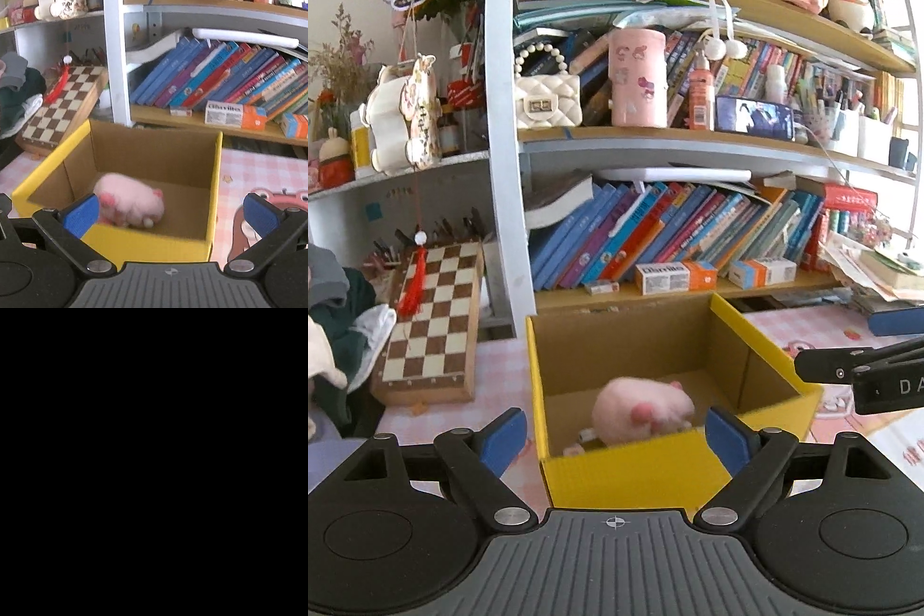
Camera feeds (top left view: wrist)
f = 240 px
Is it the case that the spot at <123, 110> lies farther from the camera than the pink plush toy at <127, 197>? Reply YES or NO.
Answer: YES
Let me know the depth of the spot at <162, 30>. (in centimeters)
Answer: 70.8 cm
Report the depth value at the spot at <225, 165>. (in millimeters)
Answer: 489 mm
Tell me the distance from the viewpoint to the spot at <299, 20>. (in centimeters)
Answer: 43.0 cm
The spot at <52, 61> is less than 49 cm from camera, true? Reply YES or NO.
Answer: NO
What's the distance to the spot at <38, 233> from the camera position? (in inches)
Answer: 3.1 in
